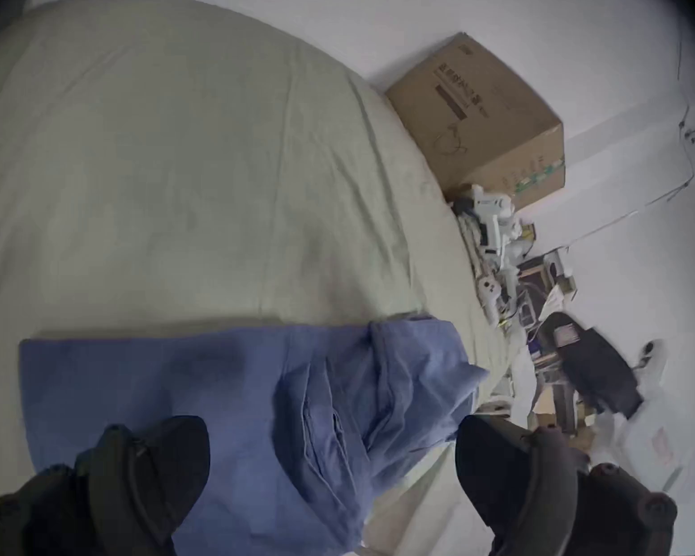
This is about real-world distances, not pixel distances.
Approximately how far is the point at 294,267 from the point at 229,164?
125 millimetres

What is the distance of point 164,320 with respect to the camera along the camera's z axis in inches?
5.22

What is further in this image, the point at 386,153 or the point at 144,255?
the point at 386,153

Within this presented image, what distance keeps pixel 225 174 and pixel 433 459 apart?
40.9cm

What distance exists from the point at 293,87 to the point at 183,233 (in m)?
0.393

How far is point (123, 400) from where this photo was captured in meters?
0.088

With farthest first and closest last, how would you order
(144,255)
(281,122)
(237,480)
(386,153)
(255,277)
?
(386,153) → (281,122) → (255,277) → (144,255) → (237,480)

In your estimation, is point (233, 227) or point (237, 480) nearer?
point (237, 480)

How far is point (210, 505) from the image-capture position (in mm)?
92

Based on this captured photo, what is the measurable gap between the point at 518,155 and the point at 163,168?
3.018ft

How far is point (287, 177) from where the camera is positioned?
270 mm

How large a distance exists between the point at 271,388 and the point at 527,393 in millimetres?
1142

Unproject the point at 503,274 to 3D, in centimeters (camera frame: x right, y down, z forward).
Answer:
(51.5, -2.3, 74.9)

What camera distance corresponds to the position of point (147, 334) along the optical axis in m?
0.121

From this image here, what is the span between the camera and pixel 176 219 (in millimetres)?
163

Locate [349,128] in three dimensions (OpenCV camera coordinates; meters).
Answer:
(0.007, -0.299, 0.458)

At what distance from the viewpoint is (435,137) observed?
2.692 feet

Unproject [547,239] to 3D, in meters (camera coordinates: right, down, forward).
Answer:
(2.251, -0.498, 2.302)

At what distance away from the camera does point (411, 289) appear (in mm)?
359

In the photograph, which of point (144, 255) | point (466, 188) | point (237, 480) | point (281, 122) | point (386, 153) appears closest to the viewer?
point (237, 480)

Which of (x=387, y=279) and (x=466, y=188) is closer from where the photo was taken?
(x=387, y=279)

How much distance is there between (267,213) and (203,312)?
4.54 inches

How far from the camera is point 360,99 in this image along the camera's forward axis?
0.621 meters
